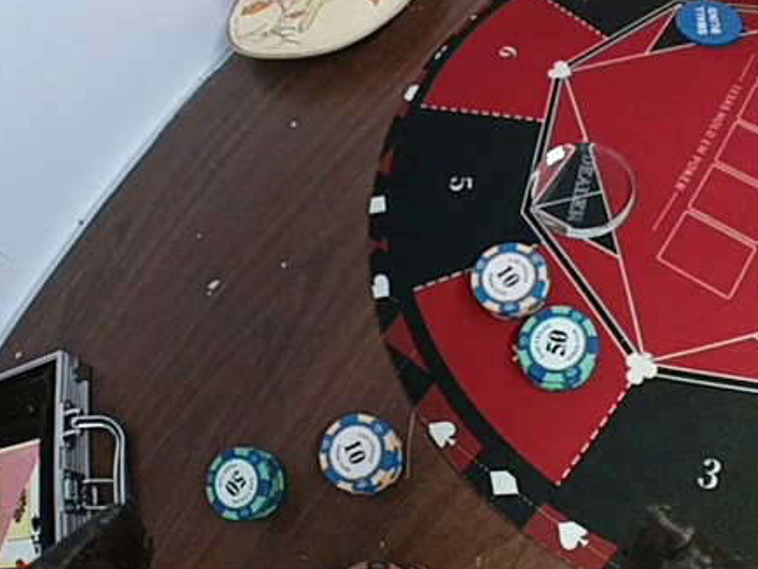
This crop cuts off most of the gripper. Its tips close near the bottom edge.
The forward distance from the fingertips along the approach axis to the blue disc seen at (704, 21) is 12.6 inches.
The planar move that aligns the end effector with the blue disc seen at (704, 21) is 8.7 inches right and 3.3 inches up.
